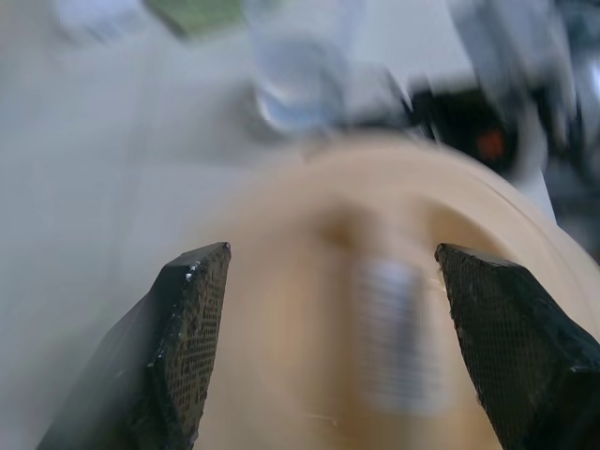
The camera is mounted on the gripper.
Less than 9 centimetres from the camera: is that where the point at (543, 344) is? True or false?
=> true
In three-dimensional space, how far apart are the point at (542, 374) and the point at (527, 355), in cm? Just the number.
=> 0.4
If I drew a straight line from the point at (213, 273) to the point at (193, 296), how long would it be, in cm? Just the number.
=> 1.4
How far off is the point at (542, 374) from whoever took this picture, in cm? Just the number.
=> 6.1
